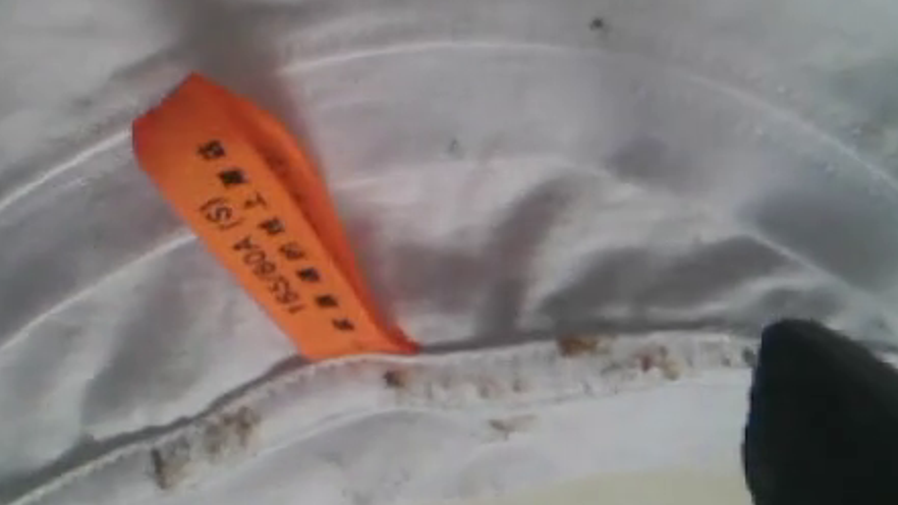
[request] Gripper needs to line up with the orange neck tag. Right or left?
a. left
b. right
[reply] a
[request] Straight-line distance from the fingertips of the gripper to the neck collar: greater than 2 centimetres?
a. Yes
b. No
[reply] a
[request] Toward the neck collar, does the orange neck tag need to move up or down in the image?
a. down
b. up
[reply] a
